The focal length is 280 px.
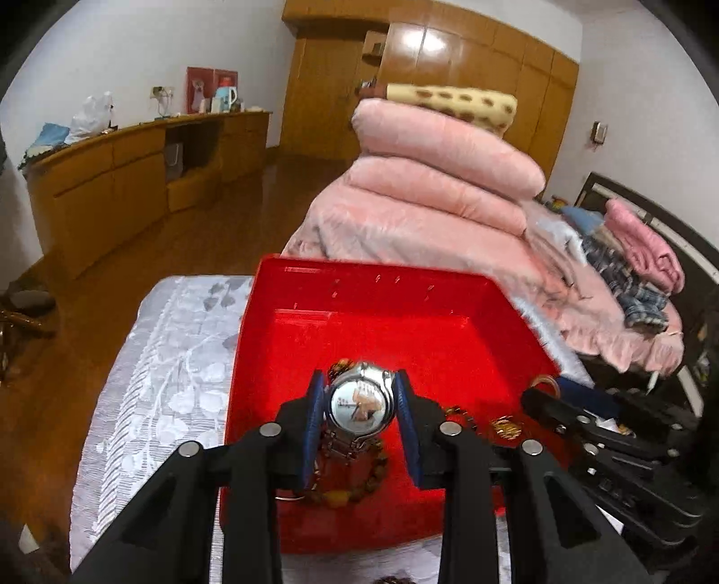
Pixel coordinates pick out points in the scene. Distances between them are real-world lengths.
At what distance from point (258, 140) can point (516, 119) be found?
279.2 centimetres

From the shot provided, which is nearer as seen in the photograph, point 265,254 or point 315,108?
point 265,254

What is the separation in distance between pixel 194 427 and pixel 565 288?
3.003 ft

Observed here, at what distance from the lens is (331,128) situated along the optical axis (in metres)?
3.045

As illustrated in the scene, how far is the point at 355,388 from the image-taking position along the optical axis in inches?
4.26

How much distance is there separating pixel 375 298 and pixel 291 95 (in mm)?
3920

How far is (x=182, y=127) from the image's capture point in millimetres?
1246

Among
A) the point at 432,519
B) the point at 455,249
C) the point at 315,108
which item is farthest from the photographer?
the point at 315,108

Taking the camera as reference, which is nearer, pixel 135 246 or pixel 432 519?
pixel 432 519

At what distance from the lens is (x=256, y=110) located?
186.6cm

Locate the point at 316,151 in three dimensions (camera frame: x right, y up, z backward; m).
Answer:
(-0.581, 2.074, -3.268)

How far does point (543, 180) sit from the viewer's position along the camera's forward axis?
69.6cm

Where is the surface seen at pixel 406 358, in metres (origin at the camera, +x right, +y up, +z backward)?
(0.046, -0.052, -0.265)

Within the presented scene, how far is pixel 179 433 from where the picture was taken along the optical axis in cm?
15.6

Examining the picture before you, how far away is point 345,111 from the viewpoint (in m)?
2.875

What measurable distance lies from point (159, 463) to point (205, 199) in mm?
1947

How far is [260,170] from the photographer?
7.831 ft

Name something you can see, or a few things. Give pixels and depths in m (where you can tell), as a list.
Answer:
- wooden sideboard (135,180)
- red box (382,279): 0.274 m
- silver wristwatch (358,401): 0.106 m
